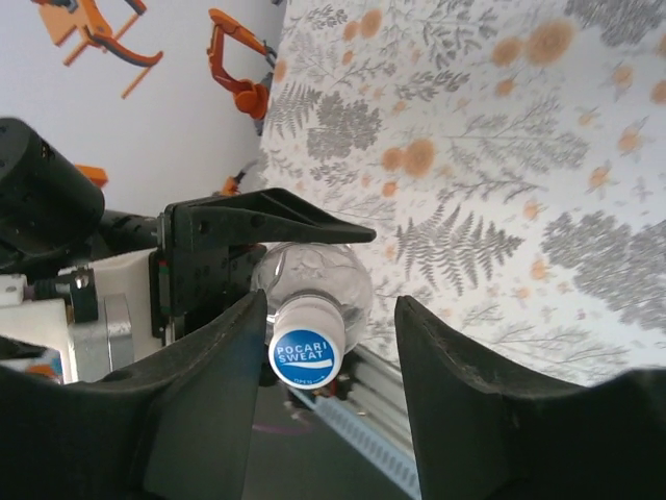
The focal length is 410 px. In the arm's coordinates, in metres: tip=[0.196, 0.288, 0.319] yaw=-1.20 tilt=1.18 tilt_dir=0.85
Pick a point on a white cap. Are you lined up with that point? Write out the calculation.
White cap: pixel (307, 351)
Spot straight below the gripper: (598, 292)
Gap right in the picture ≈ -0.014 m
Gap up in the picture ≈ -0.020 m
Picture right, in the arm's axes = (cos(yaw), sin(yaw)) = (cos(-1.20), sin(-1.20)) = (0.362, -0.932)
Picture up, in the arm's axes = (-sin(yaw), cos(yaw)) = (0.932, 0.362)
Move = gap right · picture right + gap up · picture up = -0.014 · (0.362, -0.932) + (-0.020) · (0.932, 0.362) = (-0.024, 0.006) m
New position = tip + move = (0.196, 0.288) + (-0.024, 0.006) = (0.172, 0.294) m
Length of the move = √((-0.024)² + 0.006²) = 0.025 m
Lined up (within 0.02 m)? 0.025 ≥ 0.02, so no
